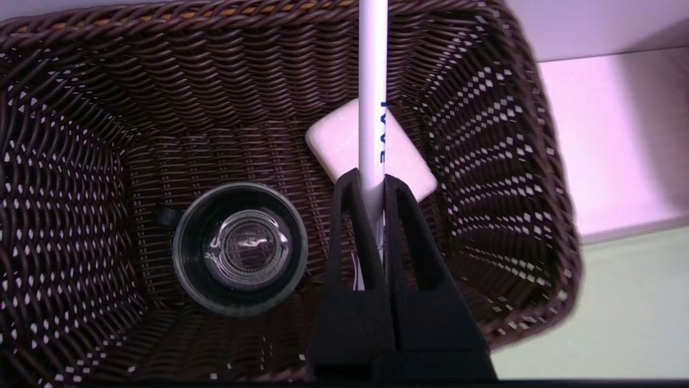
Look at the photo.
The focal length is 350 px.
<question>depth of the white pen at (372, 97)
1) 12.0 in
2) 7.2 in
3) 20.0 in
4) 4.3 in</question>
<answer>4</answer>
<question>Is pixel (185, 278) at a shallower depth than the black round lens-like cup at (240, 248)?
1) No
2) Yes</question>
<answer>2</answer>
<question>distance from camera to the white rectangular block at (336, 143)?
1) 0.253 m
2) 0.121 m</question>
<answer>1</answer>
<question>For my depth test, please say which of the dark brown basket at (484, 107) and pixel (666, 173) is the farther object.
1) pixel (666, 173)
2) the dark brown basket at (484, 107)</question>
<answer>1</answer>
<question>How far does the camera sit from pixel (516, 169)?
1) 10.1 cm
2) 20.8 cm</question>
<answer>2</answer>
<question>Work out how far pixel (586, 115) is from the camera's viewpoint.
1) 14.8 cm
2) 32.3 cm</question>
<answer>2</answer>
